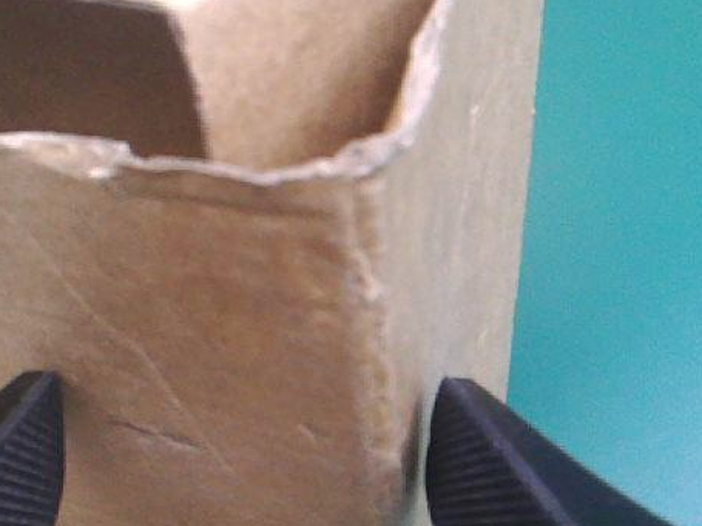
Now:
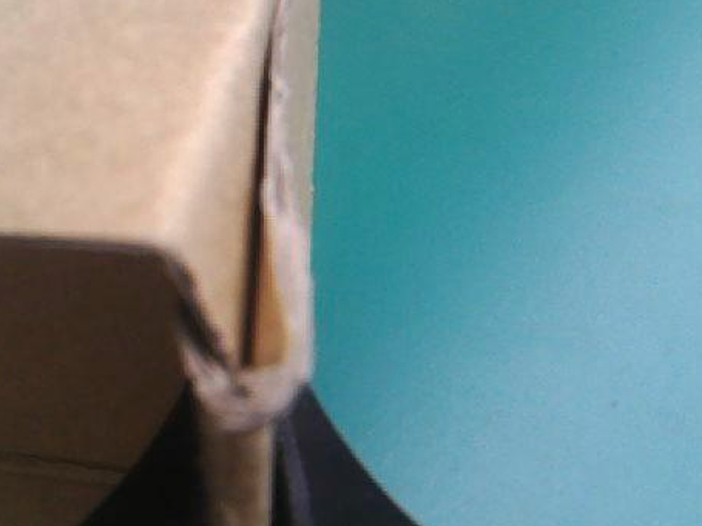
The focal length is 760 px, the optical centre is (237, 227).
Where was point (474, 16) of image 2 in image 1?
out of view
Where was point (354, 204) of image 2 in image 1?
[620, 132]
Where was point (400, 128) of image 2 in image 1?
[690, 60]
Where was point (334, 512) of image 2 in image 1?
on the gripper
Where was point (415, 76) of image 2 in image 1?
out of view
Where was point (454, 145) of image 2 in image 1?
out of view
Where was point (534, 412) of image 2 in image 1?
out of view
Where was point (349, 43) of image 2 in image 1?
out of view
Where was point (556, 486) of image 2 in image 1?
out of view
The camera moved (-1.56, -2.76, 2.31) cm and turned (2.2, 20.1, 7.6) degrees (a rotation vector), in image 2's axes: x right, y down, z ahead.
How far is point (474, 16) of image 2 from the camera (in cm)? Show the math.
Match in image 1: out of view, so can't triangulate
Depth by eye ≈ 37.0 cm
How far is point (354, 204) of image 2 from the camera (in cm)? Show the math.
Match in image 1: (620, 132)
Lens distortion: small
Without the rotation = (620, 132) rotated by (-2.2, -20.1, -7.6) degrees = (313, 142)
Parallax in y = 142 - 204 = -62 px
Pixels from centre = 142 - 227 = -85 px
Depth = (focal length · move down - pixels from centre · move ahead) / parallax = (760 · (-2.76) - (-85) · 2.31) / (-62) = (-2097.6 - (-196.35)) / (-62) = -1901.25 / (-62) = 30.7 cm
